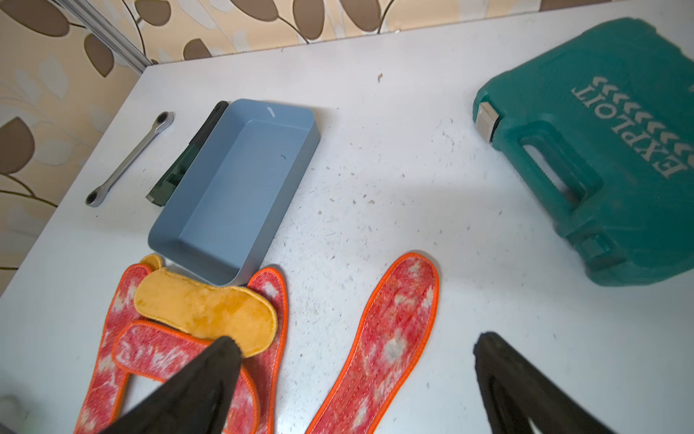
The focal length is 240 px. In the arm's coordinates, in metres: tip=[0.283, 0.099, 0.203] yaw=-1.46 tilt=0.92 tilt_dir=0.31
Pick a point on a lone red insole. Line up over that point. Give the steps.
Lone red insole: at (390, 338)
Going straight down, the gripper lands at: (397, 339)
Gap right in the picture ~ -0.008 m
Gap up in the picture ~ 0.000 m
Picture right, in the arm's axes = (cos(yaw), sin(yaw)) = (cos(-1.46), sin(-1.46)) = (0.111, -0.994)
Picture up, in the arm's axes = (-sin(yaw), cos(yaw)) = (0.994, 0.111)
Move = gap right * picture right + gap up * picture up = -0.008 * (0.111, -0.994) + 0.000 * (0.994, 0.111) = (-0.001, 0.008) m
Target = tip + move = (0.283, 0.099) + (-0.001, 0.008) = (0.282, 0.107) m
Distance to move = sqrt((-0.001)**2 + 0.008**2) = 0.008 m
Lined up before the move (within 0.02 m)? 0.008 < 0.02, so yes
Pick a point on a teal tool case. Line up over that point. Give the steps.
Teal tool case: at (600, 150)
Going straight down, the gripper lands at: (397, 339)
Gap right in the picture ~ 0.208 m
Gap up in the picture ~ 0.154 m
Picture right, in the arm's axes = (cos(yaw), sin(yaw)) = (cos(-1.46), sin(-1.46)) = (0.111, -0.994)
Picture up, in the arm's axes = (-sin(yaw), cos(yaw)) = (0.994, 0.111)
Move = gap right * picture right + gap up * picture up = 0.208 * (0.111, -0.994) + 0.154 * (0.994, 0.111) = (0.176, -0.190) m
Target = tip + move = (0.283, 0.099) + (0.176, -0.190) = (0.459, -0.091) m
Distance to move = sqrt(0.176**2 + (-0.190)**2) = 0.259 m
Lined up before the move (within 0.02 m)? 0.259 >= 0.02, so no
